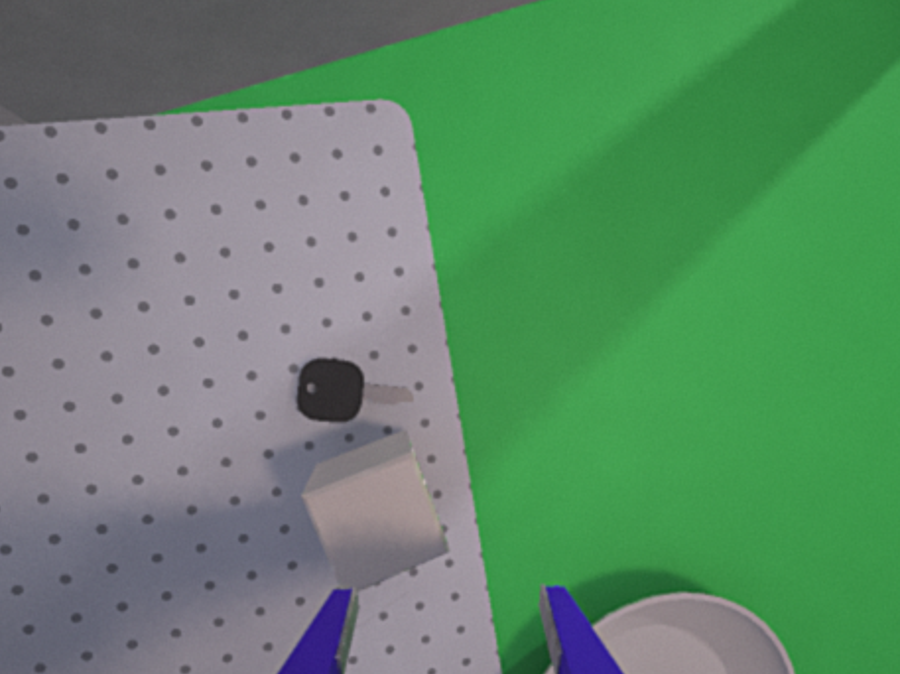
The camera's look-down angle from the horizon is 80°.
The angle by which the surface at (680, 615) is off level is 26°.
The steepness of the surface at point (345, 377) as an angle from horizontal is 0°.
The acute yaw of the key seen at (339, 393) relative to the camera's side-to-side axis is 7°.
